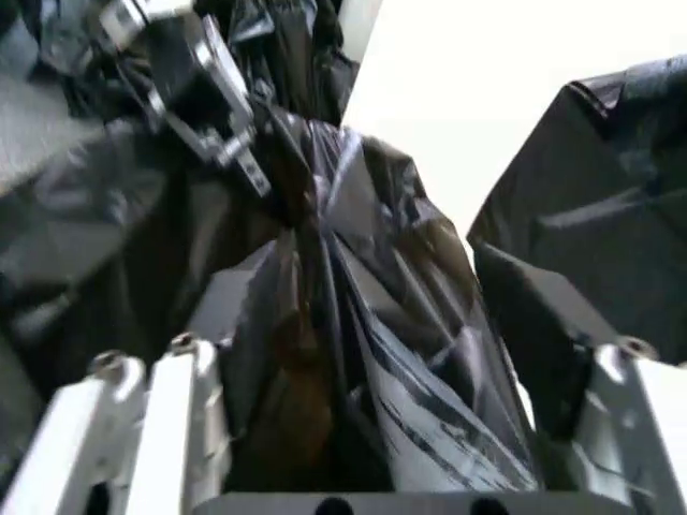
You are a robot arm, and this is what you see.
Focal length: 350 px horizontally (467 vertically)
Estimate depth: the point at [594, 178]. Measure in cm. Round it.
It's roughly 33 cm from the lens.
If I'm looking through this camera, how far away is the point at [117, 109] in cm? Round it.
Roughly 74 cm from the viewpoint.
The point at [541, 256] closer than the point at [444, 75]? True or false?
true
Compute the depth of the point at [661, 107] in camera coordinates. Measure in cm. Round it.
Somewhere near 28 cm.
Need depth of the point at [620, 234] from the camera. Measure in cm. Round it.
I'd estimate 32 cm.
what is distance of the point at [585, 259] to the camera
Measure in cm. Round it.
It's about 35 cm away.
